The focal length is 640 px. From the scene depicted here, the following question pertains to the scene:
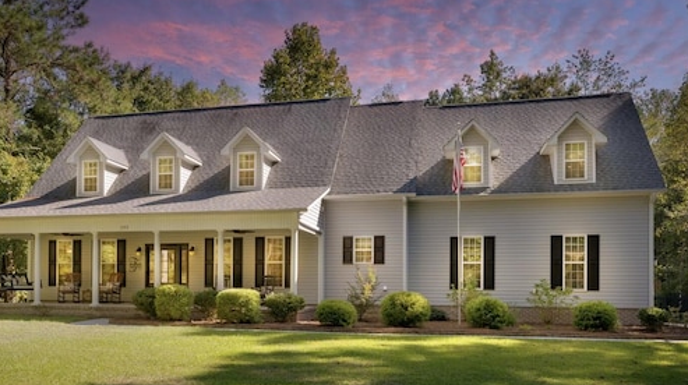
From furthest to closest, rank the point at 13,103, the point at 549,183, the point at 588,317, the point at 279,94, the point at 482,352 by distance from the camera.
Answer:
the point at 279,94
the point at 13,103
the point at 549,183
the point at 588,317
the point at 482,352

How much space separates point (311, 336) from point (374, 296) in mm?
5761

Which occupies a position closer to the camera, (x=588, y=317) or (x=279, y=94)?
(x=588, y=317)

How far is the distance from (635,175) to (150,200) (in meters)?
16.4

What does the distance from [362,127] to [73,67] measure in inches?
750

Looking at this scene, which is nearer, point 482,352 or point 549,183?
point 482,352

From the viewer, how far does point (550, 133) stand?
23.7 meters

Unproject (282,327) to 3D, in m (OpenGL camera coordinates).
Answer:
(-1.77, -3.88, -18.32)

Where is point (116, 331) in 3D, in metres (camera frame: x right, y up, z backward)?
(-6.06, -3.70, -16.68)

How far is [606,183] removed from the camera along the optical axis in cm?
2110

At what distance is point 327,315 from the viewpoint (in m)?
18.6

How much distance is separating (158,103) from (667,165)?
33341mm

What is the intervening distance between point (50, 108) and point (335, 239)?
2067cm

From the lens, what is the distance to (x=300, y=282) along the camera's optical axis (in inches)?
890

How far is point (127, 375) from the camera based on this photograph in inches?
412

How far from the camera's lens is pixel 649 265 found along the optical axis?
20.4m

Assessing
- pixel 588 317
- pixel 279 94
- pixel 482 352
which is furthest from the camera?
pixel 279 94

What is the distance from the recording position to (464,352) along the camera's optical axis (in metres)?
13.8

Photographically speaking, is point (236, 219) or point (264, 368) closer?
point (264, 368)

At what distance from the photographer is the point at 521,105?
83.3 feet

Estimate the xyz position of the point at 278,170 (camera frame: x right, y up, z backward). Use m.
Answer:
(-2.47, 0.81, -23.89)

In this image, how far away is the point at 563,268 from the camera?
21092 millimetres

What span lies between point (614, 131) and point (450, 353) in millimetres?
13213
